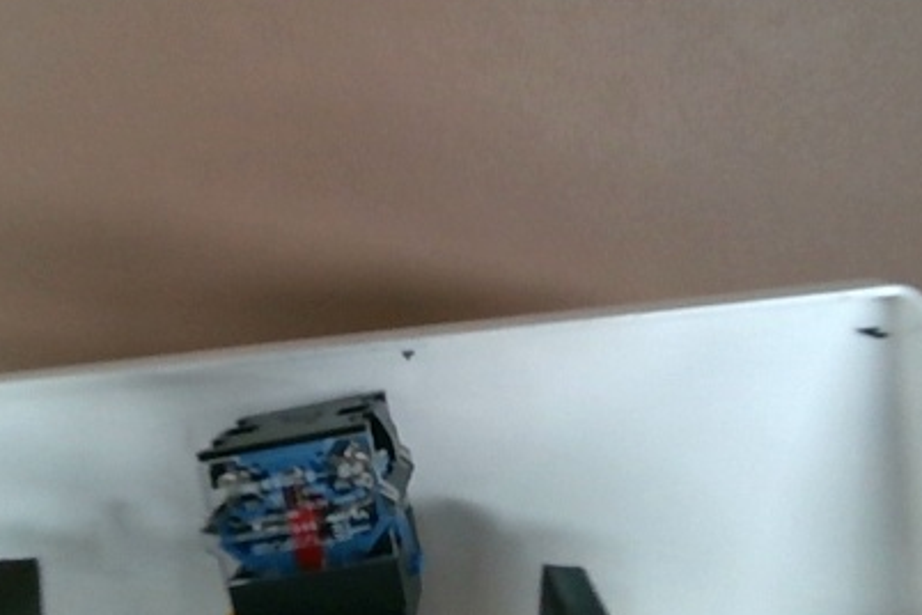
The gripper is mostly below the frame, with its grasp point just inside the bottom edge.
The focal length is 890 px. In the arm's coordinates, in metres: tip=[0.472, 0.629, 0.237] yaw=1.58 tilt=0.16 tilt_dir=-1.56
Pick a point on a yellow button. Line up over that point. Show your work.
Yellow button: at (317, 558)
Where the gripper would land: (312, 555)
Gap right in the picture ≈ 0.000 m
Gap up in the picture ≈ -0.002 m
Picture right, in the arm's axes = (cos(yaw), sin(yaw)) = (cos(1.58), sin(1.58)) = (-0.009, 1.000)
Picture up, in the arm's axes = (-sin(yaw), cos(yaw)) = (-1.000, -0.009)
Move = gap right × picture right + gap up × picture up = 0.000 × (-0.009, 1.000) + (-0.002) × (-1.000, -0.009) = (0.002, 0.000) m
New position = tip + move = (0.472, 0.629) + (0.002, 0.000) = (0.474, 0.629) m
Distance to move = √(0.002² + 0.000²) = 0.002 m
Lined up before the move (within 0.02 m)? 0.002 < 0.02, so yes
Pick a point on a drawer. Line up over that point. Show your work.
Drawer: at (650, 324)
Where the gripper would land: (312, 555)
Gap right in the picture ≈ 0.067 m
Gap up in the picture ≈ 0.043 m
Picture right, in the arm's axes = (cos(yaw), sin(yaw)) = (cos(1.58), sin(1.58)) = (-0.009, 1.000)
Picture up, in the arm's axes = (-sin(yaw), cos(yaw)) = (-1.000, -0.009)
Move = gap right × picture right + gap up × picture up = 0.067 × (-0.009, 1.000) + 0.043 × (-1.000, -0.009) = (-0.044, 0.067) m
New position = tip + move = (0.472, 0.629) + (-0.044, 0.067) = (0.428, 0.696) m
Distance to move = √((-0.044)² + 0.067²) = 0.080 m
Lined up before the move (within 0.02 m)? 0.080 ≥ 0.02, so no
